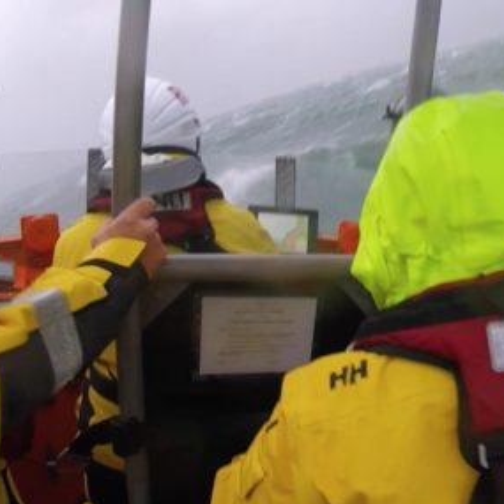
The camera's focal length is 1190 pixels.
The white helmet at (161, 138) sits 2.8 m from the camera.
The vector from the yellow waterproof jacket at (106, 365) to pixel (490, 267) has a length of 1.0 m.
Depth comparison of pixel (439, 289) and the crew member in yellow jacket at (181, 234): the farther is the crew member in yellow jacket at (181, 234).
